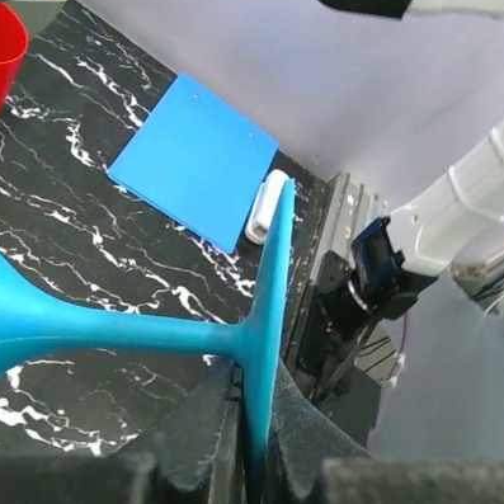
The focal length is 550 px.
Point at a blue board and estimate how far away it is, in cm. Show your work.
Location: (196, 156)
Edges: (143, 123), (256, 196)
Size in the image = sqrt((256 - 143)^2 + (196 - 123)^2) = 135 px
True size: about 16.0 cm
Depth = focal length * true size / size in the image = 550 * 16.0 / 135 = 65.2 cm
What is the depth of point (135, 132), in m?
0.64
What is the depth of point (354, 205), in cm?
83.2
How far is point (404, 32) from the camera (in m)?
0.69
